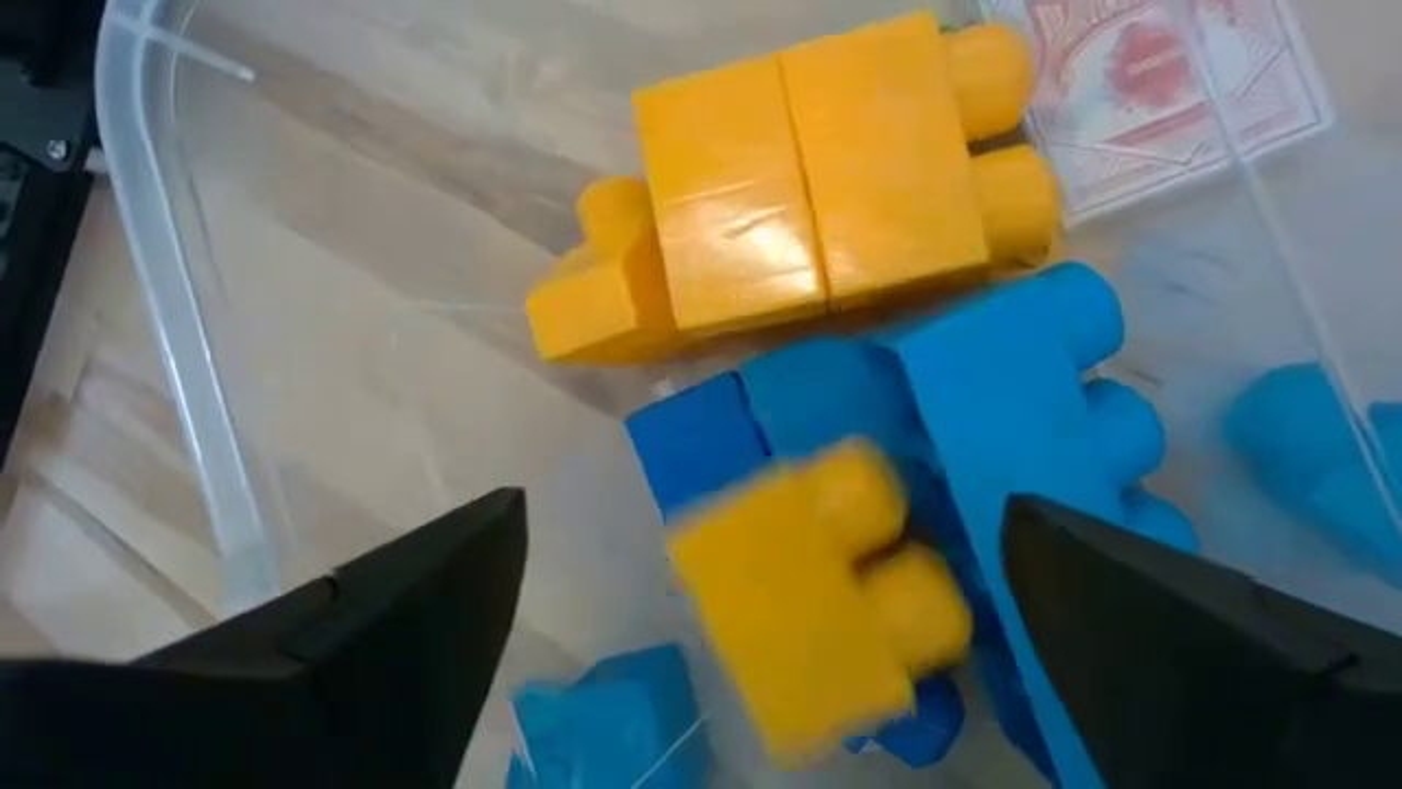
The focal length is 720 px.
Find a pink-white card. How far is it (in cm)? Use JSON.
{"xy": [1122, 119], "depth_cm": 19.1}
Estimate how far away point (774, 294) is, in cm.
17.2
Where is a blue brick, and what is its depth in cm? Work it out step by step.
Pixel: (697, 446)
Endpoints: (643, 468), (752, 421)
Size in pixels = sqrt((752 - 643)**2 + (468 - 421)**2) = 119 px
Physical size ~ 3.7 cm
Depth = focal length * physical size / size in pixels = 720 * 3.7 / 119 = 22.4 cm
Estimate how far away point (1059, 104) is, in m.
0.20
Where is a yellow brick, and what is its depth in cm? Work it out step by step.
Pixel: (748, 283)
Endpoints: (702, 74), (755, 325)
Size in pixels = sqrt((755 - 702)**2 + (325 - 74)**2) = 257 px
Physical size ~ 6.4 cm
Depth = focal length * physical size / size in pixels = 720 * 6.4 / 257 = 17.9 cm
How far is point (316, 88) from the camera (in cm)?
29.9
